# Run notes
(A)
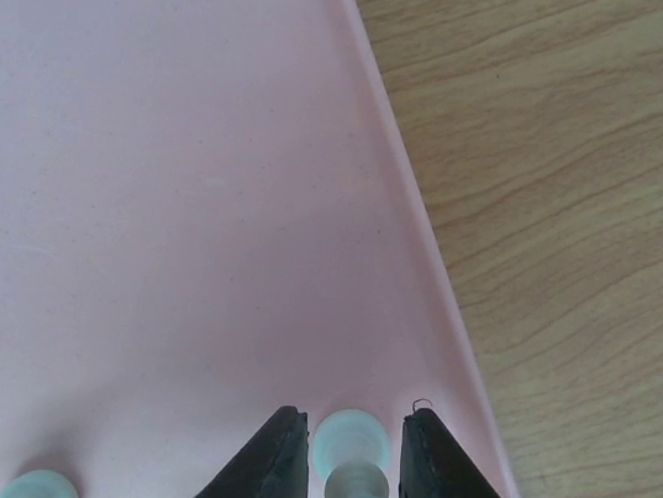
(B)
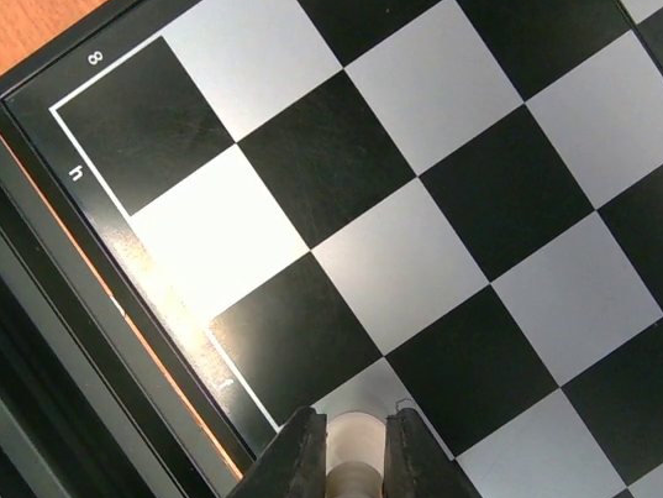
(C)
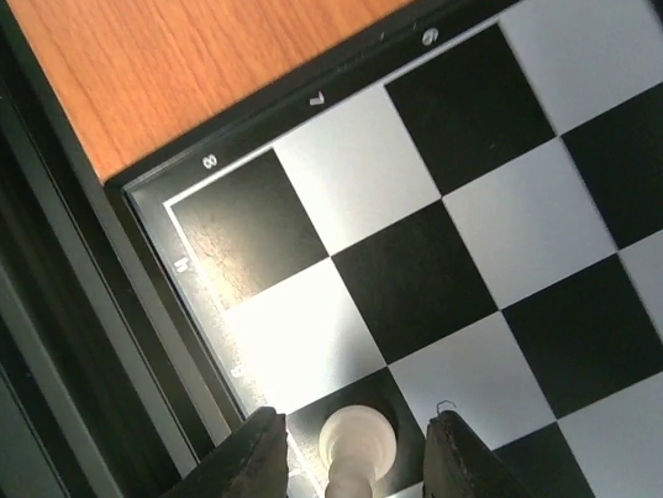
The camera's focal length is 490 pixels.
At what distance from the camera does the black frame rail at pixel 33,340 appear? 15.8cm.
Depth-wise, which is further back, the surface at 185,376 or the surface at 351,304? The surface at 185,376.
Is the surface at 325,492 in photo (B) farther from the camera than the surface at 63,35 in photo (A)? No.
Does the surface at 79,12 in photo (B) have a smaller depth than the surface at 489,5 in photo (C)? No.
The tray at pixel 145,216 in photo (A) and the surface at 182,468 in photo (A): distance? 6.2cm.
